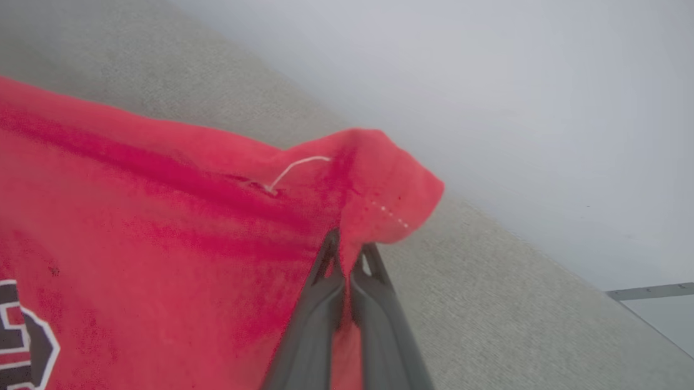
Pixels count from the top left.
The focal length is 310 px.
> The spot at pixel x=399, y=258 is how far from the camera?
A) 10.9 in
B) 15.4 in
A
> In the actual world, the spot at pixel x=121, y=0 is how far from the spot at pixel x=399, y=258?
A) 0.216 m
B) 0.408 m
B
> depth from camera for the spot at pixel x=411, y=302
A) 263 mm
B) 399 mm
A
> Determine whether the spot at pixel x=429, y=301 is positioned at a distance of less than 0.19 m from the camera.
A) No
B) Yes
A
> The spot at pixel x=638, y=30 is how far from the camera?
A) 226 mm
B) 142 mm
A
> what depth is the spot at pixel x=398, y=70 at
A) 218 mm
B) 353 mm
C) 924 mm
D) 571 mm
B
